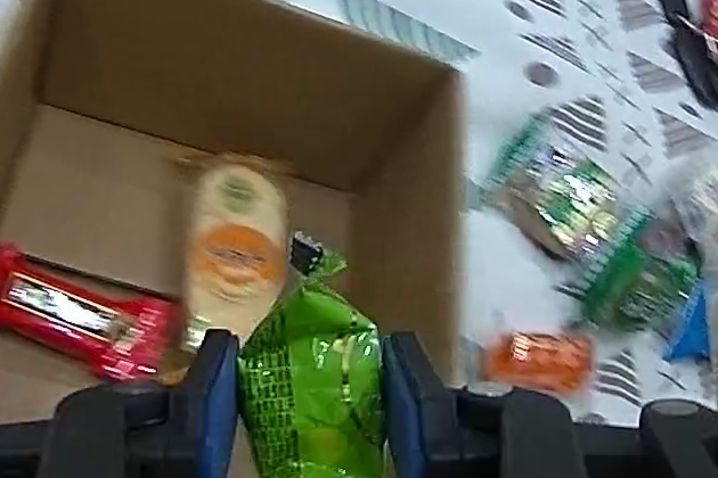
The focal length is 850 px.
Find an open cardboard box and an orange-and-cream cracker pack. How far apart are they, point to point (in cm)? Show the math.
Open cardboard box: pixel (404, 232), depth ≈ 30.9 cm
Orange-and-cream cracker pack: pixel (235, 249), depth ≈ 30.9 cm
Gap in the image plane ≈ 6.2 cm
Depth gap = 30.9 - 30.9 = 0.0 cm
Distance = √(gap in the image plane² + depth gap²) = √(6.2² + 0.0²) = 6.2 cm
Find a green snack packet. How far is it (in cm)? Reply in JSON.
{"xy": [318, 403], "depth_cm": 12.7}
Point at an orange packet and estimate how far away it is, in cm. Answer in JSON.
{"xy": [540, 357], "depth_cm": 35.2}
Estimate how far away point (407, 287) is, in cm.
29.1
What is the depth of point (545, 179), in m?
0.407
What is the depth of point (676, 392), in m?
0.398
